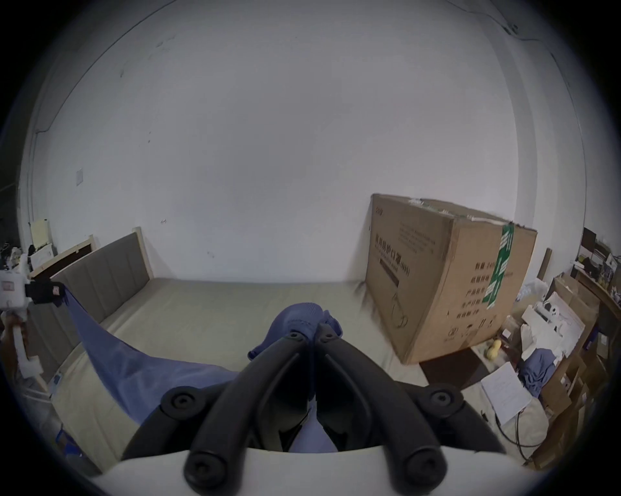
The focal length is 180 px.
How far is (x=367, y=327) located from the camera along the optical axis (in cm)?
68.5

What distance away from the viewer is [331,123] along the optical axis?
2.529 feet

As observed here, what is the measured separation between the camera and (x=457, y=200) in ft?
2.929

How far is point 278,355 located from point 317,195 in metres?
0.889

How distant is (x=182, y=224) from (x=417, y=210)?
1183mm

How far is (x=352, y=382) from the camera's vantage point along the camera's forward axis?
5.7cm

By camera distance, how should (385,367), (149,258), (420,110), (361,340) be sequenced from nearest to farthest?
1. (385,367)
2. (361,340)
3. (420,110)
4. (149,258)

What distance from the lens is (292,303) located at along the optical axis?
2.802ft

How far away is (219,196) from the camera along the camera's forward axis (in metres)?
0.890

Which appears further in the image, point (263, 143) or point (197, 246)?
point (197, 246)

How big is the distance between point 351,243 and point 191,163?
3.326 feet

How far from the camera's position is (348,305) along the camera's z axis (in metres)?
0.832

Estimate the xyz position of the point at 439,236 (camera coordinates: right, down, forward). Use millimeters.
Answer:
(319, -30, 383)

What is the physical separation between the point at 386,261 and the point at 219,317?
0.779 m

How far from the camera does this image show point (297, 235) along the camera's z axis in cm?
97.3

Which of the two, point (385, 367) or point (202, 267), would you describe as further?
point (202, 267)

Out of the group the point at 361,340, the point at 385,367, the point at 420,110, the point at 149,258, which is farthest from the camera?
the point at 149,258

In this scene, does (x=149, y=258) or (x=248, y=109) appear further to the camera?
(x=149, y=258)

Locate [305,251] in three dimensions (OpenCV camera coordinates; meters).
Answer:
(-0.028, 0.018, 1.005)

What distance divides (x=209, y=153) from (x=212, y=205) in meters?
0.288

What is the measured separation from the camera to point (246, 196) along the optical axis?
2.944 ft

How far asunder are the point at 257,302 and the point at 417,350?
0.720m

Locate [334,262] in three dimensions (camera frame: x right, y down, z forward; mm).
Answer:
(137, 77, 1029)
